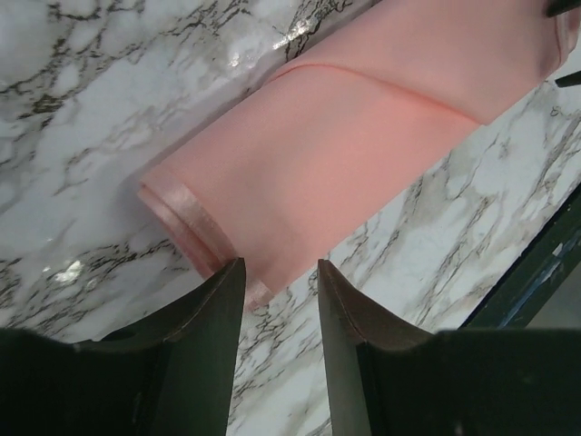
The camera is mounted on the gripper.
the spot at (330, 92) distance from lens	14.4 cm
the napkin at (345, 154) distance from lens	15.4 cm
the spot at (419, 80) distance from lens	15.6 cm
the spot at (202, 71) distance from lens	12.8 cm
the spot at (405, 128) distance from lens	16.4 cm
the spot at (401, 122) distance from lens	16.2 cm
